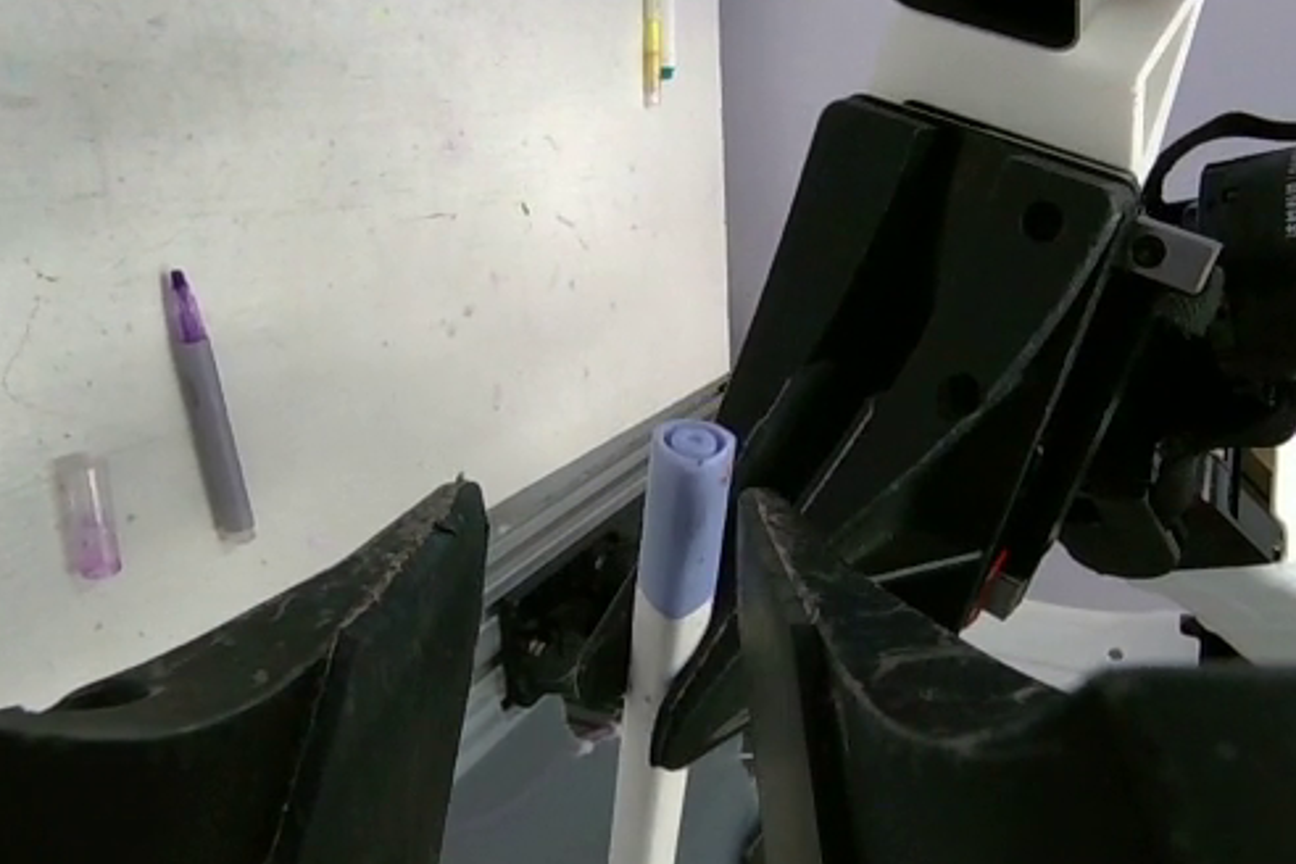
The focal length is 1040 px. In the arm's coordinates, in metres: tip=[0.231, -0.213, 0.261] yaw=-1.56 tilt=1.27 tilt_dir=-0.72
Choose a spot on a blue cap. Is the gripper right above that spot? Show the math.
Blue cap: pixel (691, 472)
Spot straight below the gripper: left of the image
Error right in the image ~ 0.005 m
Error up in the image ~ 0.005 m
Image right, in the arm's axes = (cos(yaw), sin(yaw)) = (cos(-1.56), sin(-1.56)) = (0.011, -1.000)
Image up, in the arm's axes = (-sin(yaw), cos(yaw)) = (1.000, 0.011)
Move = error right * image right + error up * image up = 0.005 * (0.011, -1.000) + 0.005 * (1.000, 0.011) = (0.005, -0.005) m
Target = tip + move = (0.231, -0.213) + (0.005, -0.005) = (0.236, -0.218) m
Length of the move = sqrt(0.005**2 + (-0.005)**2) = 0.007 m
Lined up (within 0.02 m)? 0.007 < 0.02, so yes
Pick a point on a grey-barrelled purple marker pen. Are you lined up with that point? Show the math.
Grey-barrelled purple marker pen: pixel (193, 349)
Spot straight below the gripper: left of the image
Error right in the image ~ 0.131 m
Error up in the image ~ 0.012 m
Image right, in the arm's axes = (cos(yaw), sin(yaw)) = (cos(-1.56), sin(-1.56)) = (0.011, -1.000)
Image up, in the arm's axes = (-sin(yaw), cos(yaw)) = (1.000, 0.011)
Move = error right * image right + error up * image up = 0.131 * (0.011, -1.000) + 0.012 * (1.000, 0.011) = (0.013, -0.131) m
Target = tip + move = (0.231, -0.213) + (0.013, -0.131) = (0.244, -0.344) m
Length of the move = sqrt(0.013**2 + (-0.131)**2) = 0.132 m
Lined up (within 0.02 m)? 0.132 >= 0.02, so no
